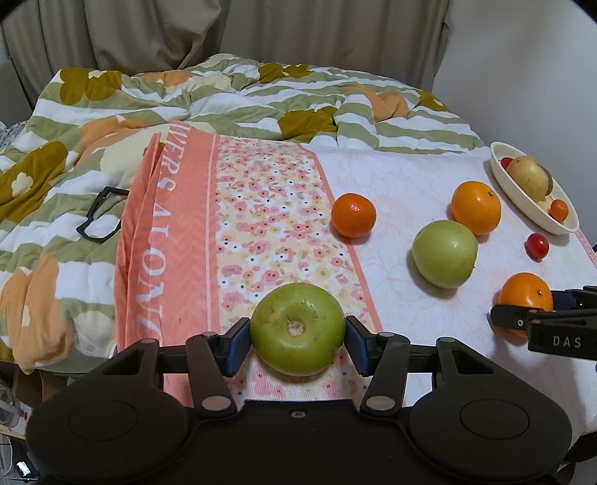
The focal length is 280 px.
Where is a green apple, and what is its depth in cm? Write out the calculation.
Position in the image: (297, 327)
Edge pixels: (274, 368), (320, 288)
Size in pixels = √((320 − 274)² + (368 − 288)²) = 92 px
Physical size ≈ 4.8 cm
Depth = focal length × physical size ÷ size in pixels = 280 × 4.8 ÷ 92 = 14.6 cm
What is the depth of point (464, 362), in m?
0.083
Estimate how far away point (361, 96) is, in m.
0.737
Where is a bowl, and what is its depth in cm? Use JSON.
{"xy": [500, 150], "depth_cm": 35.4}
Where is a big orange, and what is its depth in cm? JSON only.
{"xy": [475, 206], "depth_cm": 22.6}
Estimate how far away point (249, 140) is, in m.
0.340
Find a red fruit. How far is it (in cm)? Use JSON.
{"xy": [537, 244], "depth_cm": 23.8}
